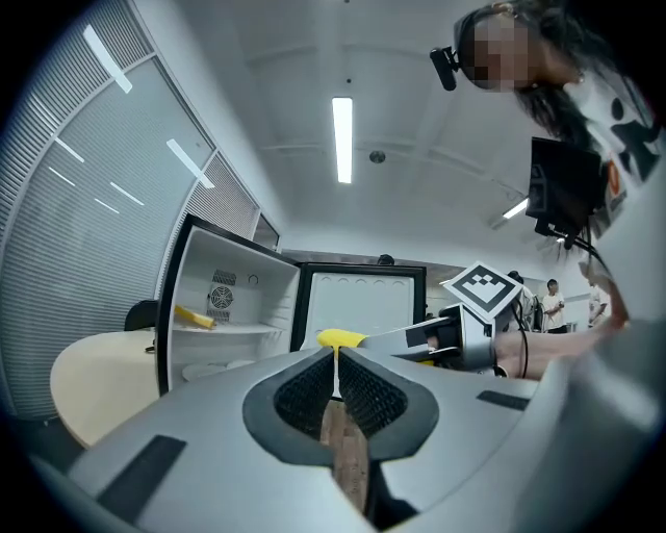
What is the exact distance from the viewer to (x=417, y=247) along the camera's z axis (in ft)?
9.946

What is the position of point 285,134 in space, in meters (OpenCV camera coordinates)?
(-0.808, -2.198, 2.094)

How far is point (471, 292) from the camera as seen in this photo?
0.131m

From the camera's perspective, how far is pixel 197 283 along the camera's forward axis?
1.425 ft

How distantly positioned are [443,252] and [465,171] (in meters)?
1.720

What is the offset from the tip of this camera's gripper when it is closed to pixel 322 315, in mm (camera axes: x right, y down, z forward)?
(-49, 110, 398)

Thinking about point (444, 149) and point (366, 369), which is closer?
point (366, 369)

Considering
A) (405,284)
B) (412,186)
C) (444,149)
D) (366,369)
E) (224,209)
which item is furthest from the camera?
(412,186)

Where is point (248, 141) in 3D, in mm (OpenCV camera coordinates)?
(-1152, -1687, 1611)

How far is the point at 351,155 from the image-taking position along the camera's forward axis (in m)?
1.697

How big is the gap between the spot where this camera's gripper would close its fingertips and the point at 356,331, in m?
0.395

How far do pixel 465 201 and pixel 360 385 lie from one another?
4.381 m

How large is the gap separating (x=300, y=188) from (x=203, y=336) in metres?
3.458

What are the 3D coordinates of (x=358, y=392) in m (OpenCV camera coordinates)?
(0.015, 0.077, 0.080)

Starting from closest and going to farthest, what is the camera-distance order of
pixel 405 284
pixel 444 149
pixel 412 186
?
pixel 405 284 < pixel 444 149 < pixel 412 186

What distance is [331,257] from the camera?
329.3cm

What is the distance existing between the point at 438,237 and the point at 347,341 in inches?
146.91

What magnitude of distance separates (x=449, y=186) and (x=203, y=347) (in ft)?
13.481

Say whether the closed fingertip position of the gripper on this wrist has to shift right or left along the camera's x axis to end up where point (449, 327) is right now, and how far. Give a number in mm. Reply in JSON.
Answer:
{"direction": "right", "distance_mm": 102}

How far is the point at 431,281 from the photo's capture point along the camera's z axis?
4.154 m

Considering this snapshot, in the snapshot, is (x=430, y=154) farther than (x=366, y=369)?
Yes

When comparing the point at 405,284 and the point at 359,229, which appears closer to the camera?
the point at 405,284

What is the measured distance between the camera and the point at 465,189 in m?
2.576

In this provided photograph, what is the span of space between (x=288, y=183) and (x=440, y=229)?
11.371 feet

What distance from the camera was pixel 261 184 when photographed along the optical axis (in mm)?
2139

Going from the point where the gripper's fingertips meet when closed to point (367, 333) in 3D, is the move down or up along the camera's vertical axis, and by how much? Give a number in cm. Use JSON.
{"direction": "down", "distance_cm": 15.4}

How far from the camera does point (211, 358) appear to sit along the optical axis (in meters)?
0.424
